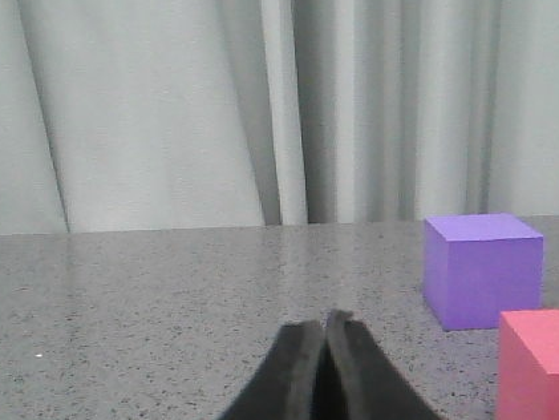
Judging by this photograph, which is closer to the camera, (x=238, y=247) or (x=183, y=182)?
(x=238, y=247)

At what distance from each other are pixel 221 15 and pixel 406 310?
351 millimetres

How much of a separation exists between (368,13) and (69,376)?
1.447 feet

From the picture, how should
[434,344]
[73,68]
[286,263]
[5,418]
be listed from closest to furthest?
[5,418], [434,344], [286,263], [73,68]

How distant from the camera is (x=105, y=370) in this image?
1.254ft

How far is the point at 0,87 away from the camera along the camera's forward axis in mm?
635

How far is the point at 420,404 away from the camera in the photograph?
8.6 centimetres

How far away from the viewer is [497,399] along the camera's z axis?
300mm

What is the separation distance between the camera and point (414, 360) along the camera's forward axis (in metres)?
0.37

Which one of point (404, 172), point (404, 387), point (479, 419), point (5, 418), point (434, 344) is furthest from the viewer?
point (404, 172)

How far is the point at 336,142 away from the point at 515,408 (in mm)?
427

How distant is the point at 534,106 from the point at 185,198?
370 millimetres

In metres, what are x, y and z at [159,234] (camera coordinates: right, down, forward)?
(-0.119, 0.025, 0.661)

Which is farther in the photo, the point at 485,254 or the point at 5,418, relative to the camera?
the point at 485,254

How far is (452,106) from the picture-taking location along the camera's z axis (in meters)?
0.65

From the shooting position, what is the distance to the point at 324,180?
2.257 ft

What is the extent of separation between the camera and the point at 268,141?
0.68 m

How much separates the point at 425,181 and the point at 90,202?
346mm

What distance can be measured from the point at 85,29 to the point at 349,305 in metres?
0.38

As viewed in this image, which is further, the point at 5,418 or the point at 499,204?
the point at 499,204

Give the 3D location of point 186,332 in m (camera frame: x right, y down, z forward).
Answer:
(-0.060, 0.079, 0.425)

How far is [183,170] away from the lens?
667 mm

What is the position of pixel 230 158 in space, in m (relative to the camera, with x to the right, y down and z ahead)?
(-0.049, -0.052, 0.662)
